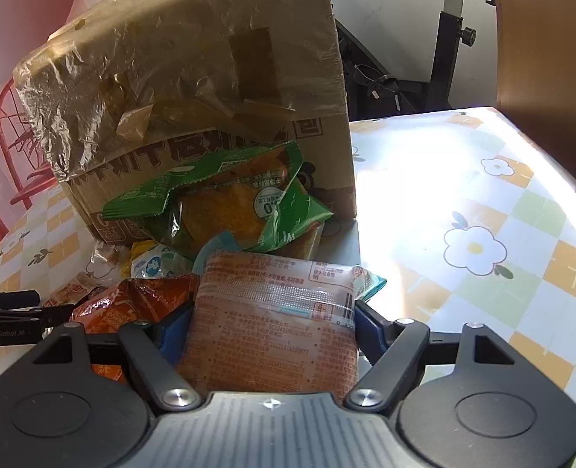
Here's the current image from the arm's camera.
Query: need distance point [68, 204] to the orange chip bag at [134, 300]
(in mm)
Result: 408 mm
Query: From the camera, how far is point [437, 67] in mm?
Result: 758 mm
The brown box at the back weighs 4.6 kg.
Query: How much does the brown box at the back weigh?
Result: The brown box at the back weighs 4.6 kg.
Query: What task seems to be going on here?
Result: A gripper seems to be picking up or setting down a shiny package among other packets beside a box.
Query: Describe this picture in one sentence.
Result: A black gripper is at a shiny orange-brown package, with green and red packets and a brown box behind it on a pastel checked tablecloth with flowers.
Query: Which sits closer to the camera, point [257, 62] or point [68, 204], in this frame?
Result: point [257, 62]
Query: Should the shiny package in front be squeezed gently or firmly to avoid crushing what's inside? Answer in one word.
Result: Gently
